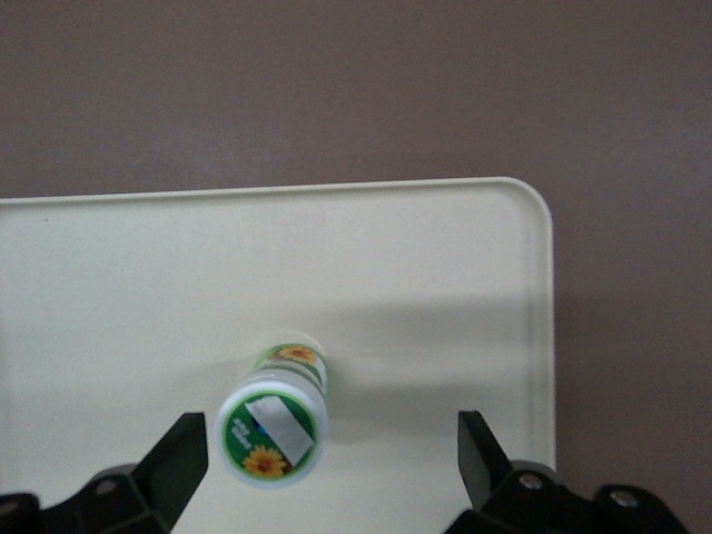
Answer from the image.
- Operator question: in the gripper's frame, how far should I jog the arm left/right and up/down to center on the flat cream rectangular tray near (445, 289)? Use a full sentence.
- The alignment correction needed for the flat cream rectangular tray near (445, 289) in gripper coordinates is 6.7 cm right and 2.0 cm up.
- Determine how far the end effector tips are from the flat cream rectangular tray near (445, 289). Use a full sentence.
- Right now, the flat cream rectangular tray near (445, 289) is 15.8 cm from the gripper tips.
